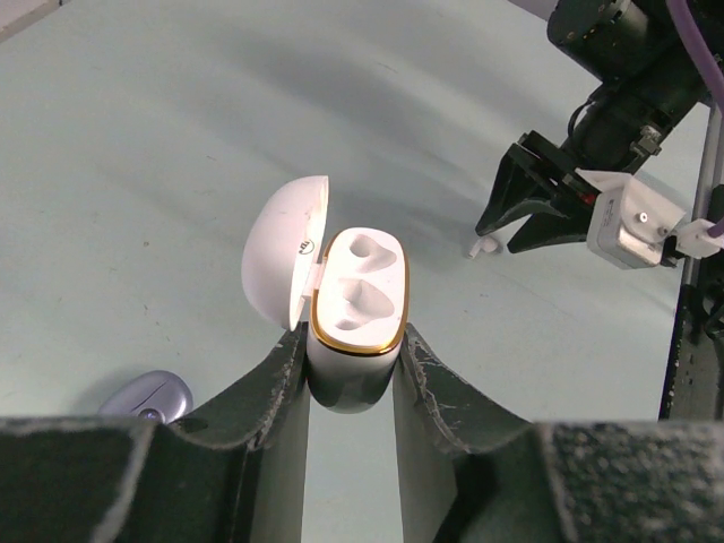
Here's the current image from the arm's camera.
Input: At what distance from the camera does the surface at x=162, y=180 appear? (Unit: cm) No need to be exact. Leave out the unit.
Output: 43
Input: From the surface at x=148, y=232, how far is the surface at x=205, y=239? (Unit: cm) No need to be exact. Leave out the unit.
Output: 5
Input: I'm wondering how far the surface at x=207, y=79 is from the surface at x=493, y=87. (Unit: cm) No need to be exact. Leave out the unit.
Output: 33
